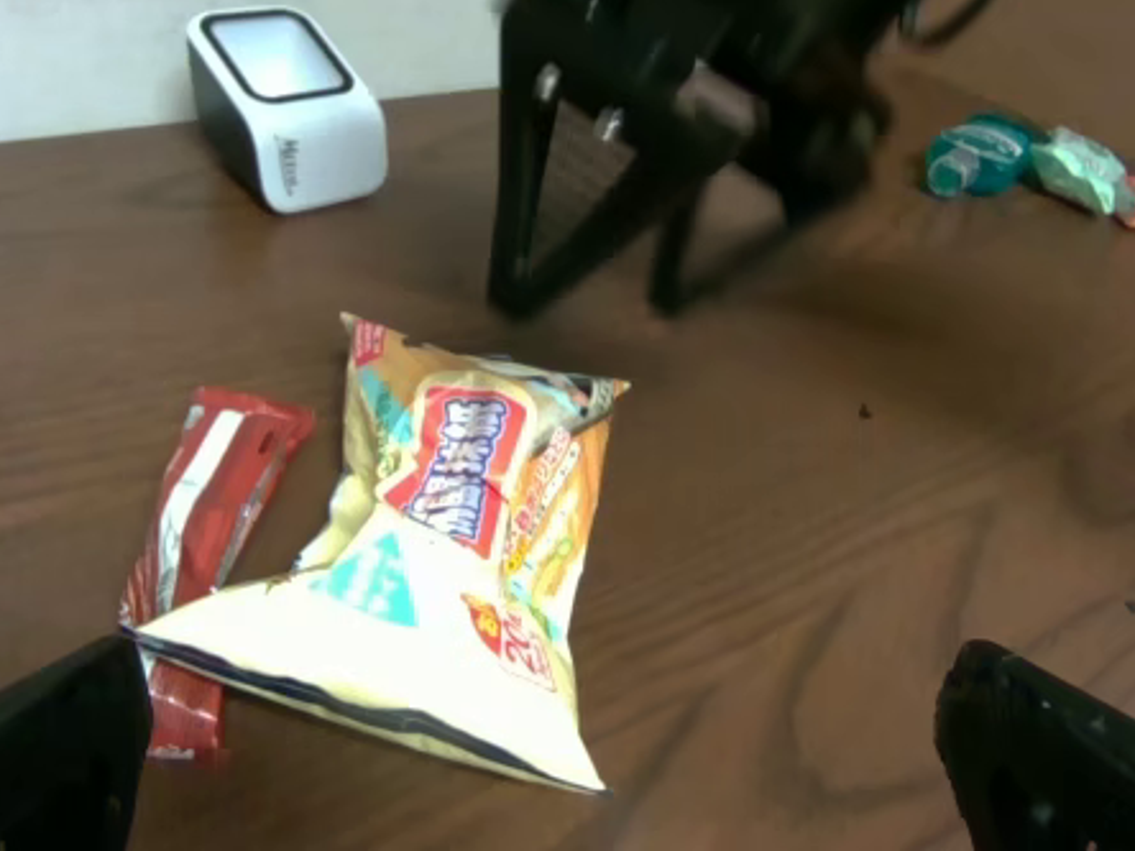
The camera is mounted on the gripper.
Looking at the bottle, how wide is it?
85 millimeters
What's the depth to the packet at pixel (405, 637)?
231 millimeters
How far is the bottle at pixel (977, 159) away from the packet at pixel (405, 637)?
670 millimeters
